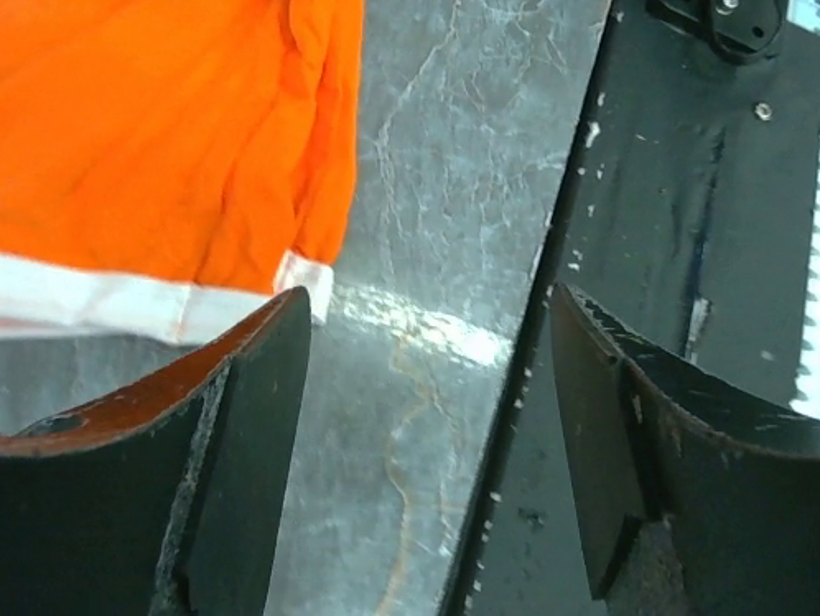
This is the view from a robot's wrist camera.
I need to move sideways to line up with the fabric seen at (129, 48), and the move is 101 millimeters to the left.
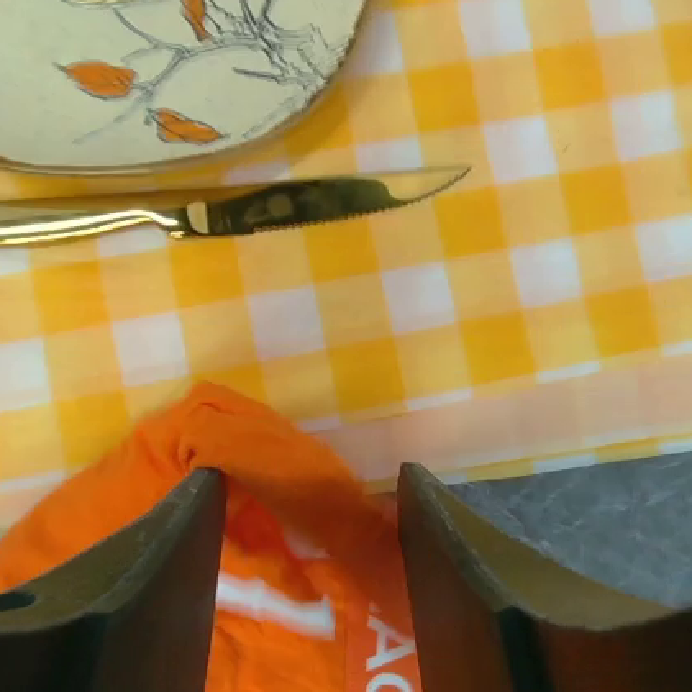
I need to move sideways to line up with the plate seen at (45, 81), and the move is 99 millimeters to the left.
